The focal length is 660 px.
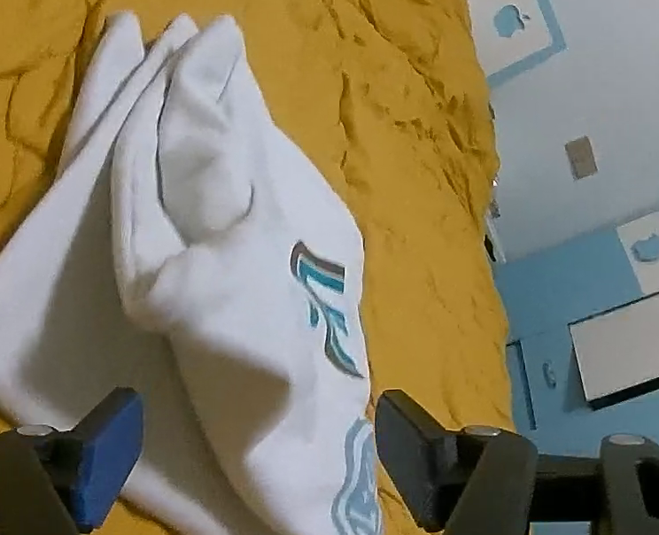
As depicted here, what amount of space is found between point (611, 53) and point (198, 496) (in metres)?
2.176

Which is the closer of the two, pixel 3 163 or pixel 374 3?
pixel 3 163

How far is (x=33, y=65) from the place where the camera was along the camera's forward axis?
0.839 ft

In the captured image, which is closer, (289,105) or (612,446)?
(612,446)

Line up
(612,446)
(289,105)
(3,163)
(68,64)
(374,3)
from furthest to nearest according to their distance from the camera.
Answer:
(374,3) → (289,105) → (68,64) → (3,163) → (612,446)

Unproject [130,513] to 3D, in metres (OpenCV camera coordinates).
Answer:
(-0.069, 0.088, 0.214)

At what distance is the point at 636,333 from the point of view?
2.015 metres

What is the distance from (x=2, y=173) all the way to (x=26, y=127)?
0.031 m

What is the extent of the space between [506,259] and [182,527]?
8.034 feet

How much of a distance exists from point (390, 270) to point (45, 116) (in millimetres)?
444

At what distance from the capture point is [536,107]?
7.016 feet

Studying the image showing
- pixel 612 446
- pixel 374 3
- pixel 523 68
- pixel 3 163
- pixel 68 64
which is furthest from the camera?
pixel 523 68

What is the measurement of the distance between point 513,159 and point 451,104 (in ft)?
2.954

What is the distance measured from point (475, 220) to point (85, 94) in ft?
4.697

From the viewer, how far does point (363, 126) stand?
2.557 feet

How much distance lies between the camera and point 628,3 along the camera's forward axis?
1873 mm

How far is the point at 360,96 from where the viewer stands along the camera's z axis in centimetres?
82.9

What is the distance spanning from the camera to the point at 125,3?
34.5 centimetres

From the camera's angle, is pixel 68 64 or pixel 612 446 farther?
pixel 68 64

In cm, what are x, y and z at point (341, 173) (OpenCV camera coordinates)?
(1.2, -9.2, 63.9)

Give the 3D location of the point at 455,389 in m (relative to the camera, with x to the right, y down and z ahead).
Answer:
(0.148, 0.141, 0.744)

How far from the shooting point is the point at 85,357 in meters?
0.206

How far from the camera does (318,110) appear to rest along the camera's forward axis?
651mm
